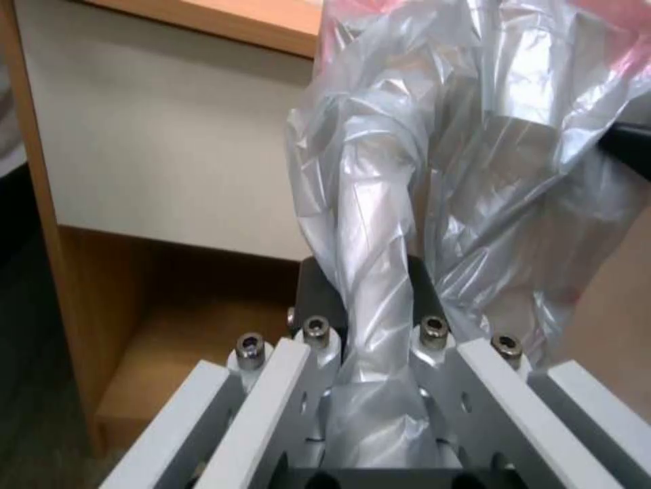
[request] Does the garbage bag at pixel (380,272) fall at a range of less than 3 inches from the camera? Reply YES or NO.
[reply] NO
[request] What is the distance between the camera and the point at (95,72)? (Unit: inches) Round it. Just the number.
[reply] 10
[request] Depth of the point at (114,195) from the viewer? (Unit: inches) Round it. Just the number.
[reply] 12
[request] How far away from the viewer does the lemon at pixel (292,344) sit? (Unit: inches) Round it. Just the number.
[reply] Not found
